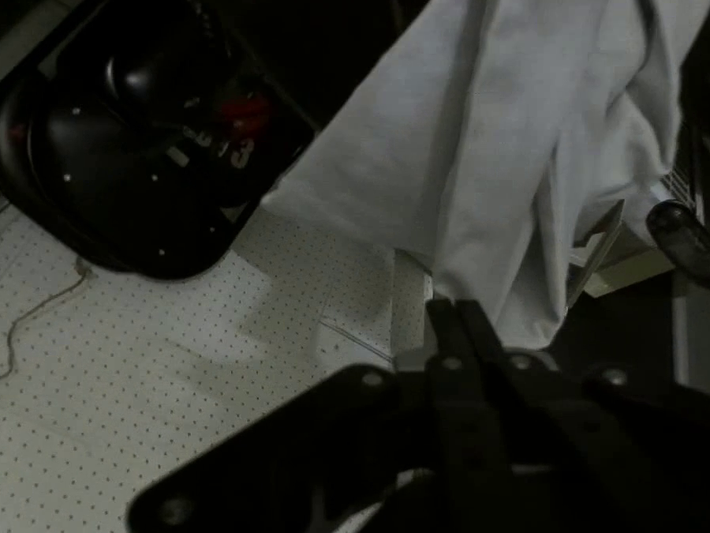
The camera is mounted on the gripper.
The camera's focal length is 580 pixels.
**Question:** Farther one, point (x=62, y=482) or point (x=187, y=301)? Tell me briefly.
**Answer:** Looking at point (x=62, y=482) and point (x=187, y=301), the one further back is point (x=187, y=301).

**Question:** Camera-to-point (x=652, y=323) range? Tell me briefly.
**Answer:** The depth of point (x=652, y=323) is 55.9 in.

**Question:** Which one is closer up, point (x=10, y=95) or point (x=229, y=121)? Tell me briefly.
**Answer:** Measured from the camera, the closer of point (x=10, y=95) and point (x=229, y=121) is point (x=10, y=95).

